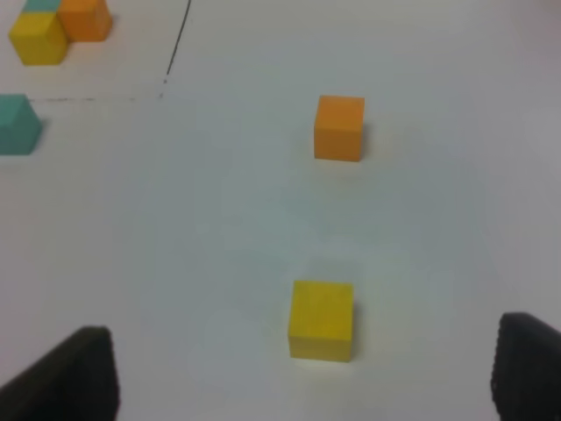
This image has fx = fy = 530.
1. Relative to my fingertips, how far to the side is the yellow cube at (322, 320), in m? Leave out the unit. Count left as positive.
-0.026
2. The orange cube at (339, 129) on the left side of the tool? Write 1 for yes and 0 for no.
0
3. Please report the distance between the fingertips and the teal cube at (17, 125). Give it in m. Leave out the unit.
0.408
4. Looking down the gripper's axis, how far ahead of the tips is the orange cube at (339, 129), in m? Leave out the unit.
0.303
